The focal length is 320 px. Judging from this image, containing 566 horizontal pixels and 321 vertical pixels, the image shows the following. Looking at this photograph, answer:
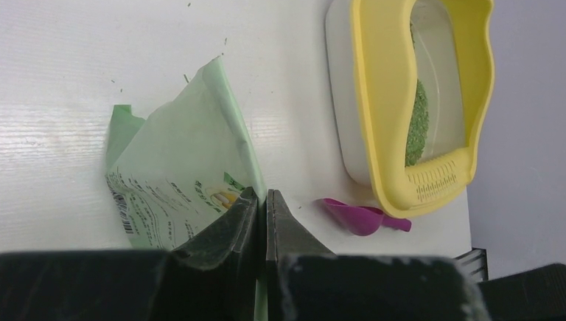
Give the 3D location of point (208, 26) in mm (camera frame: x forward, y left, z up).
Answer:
(400, 94, 170)

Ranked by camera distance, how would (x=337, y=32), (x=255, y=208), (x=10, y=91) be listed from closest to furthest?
1. (x=255, y=208)
2. (x=10, y=91)
3. (x=337, y=32)

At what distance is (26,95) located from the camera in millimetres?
292

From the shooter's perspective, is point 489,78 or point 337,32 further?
point 489,78

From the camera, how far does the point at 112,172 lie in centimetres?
30.0

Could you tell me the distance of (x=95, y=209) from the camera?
0.321 meters

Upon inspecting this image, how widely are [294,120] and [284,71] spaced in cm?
7.2

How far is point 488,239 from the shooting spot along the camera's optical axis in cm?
76.3

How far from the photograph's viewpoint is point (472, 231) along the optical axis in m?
0.791

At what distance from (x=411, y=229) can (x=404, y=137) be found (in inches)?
10.57

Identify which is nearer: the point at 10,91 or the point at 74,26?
the point at 10,91

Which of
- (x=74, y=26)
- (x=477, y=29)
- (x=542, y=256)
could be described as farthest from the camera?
(x=542, y=256)

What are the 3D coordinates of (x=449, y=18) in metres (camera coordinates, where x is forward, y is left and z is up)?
(0.573, -0.300, 0.255)

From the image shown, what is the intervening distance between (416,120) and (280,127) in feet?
0.964

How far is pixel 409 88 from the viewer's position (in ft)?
1.318

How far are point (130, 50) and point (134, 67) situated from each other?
1.9 cm

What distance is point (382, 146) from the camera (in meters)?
0.436

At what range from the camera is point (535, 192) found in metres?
0.683

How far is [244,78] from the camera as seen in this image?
1.396 ft

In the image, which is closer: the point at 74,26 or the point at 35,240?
the point at 35,240

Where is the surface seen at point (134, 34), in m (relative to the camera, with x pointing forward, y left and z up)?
(0.349, 0.165, 0.140)

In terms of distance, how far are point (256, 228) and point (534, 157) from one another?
783 mm

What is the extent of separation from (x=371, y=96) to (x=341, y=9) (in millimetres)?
136
